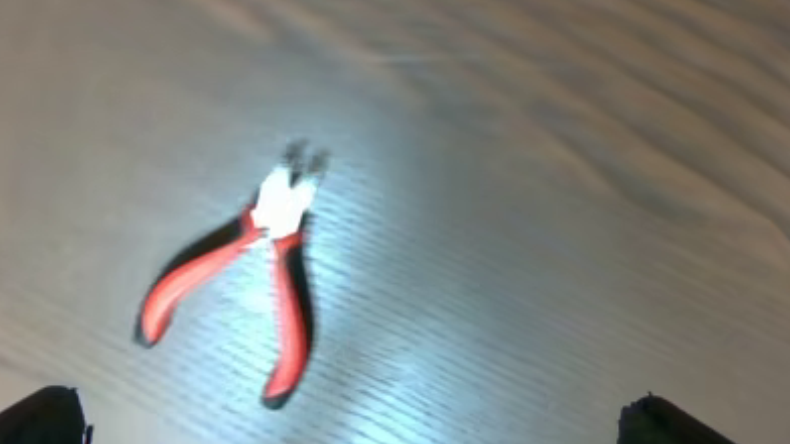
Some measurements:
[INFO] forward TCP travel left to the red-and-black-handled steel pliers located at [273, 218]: 0.159 meters
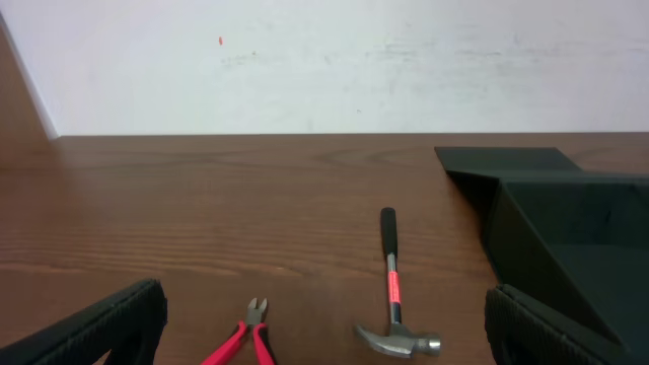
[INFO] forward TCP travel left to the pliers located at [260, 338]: 0.102 meters
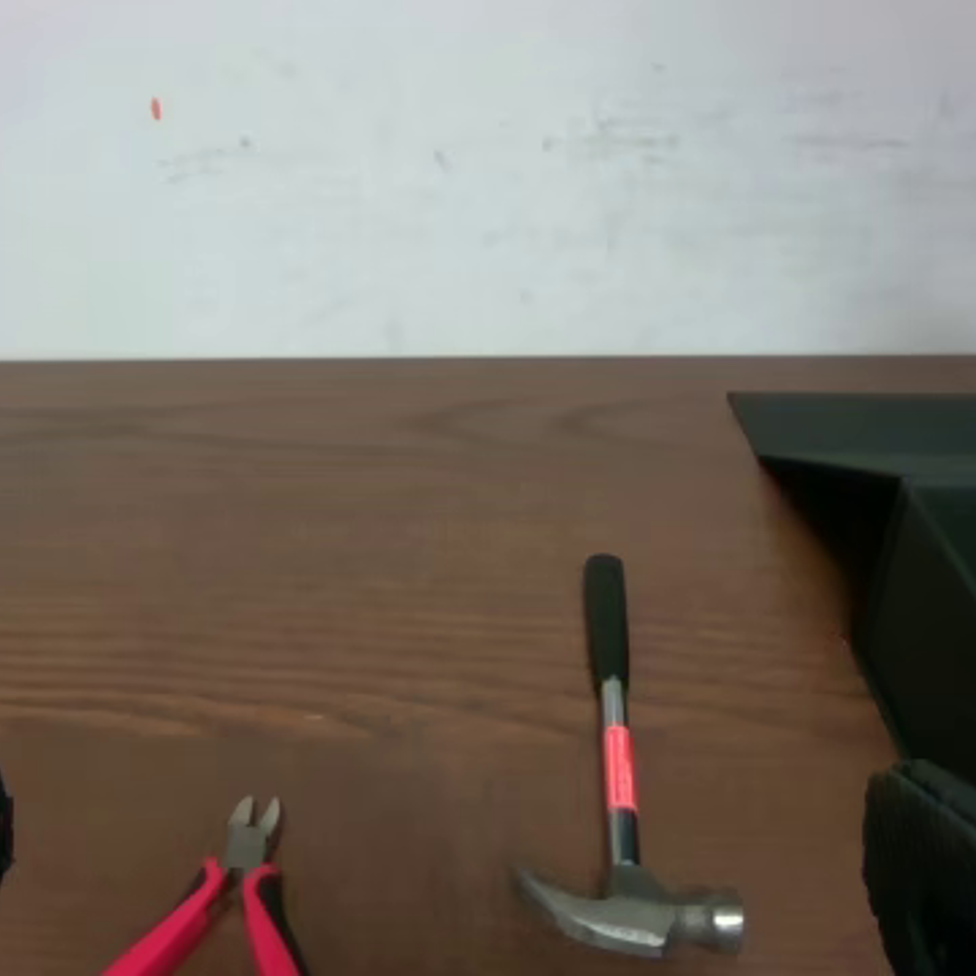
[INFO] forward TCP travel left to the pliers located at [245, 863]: 0.119 meters
